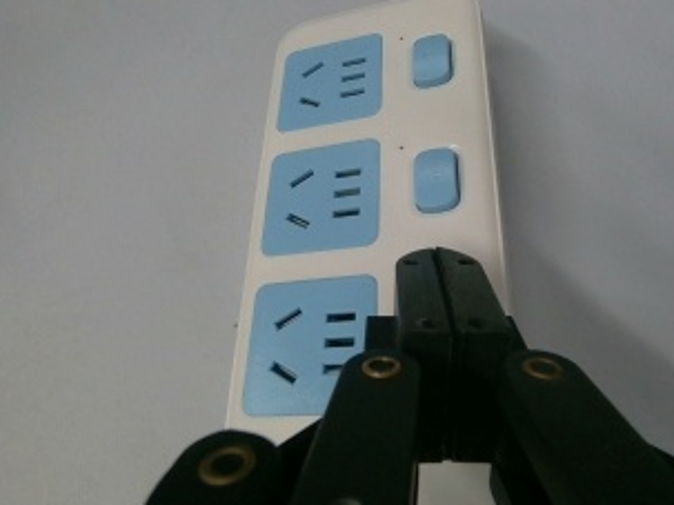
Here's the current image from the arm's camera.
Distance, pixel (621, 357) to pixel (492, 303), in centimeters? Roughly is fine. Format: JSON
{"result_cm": 7}
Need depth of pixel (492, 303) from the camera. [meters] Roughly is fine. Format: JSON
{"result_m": 0.08}
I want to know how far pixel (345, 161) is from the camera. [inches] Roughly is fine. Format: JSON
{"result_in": 5}
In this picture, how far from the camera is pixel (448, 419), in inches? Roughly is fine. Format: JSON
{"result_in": 3}
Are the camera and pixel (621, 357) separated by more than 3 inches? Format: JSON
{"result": true}
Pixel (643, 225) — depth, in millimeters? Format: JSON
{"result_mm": 128}
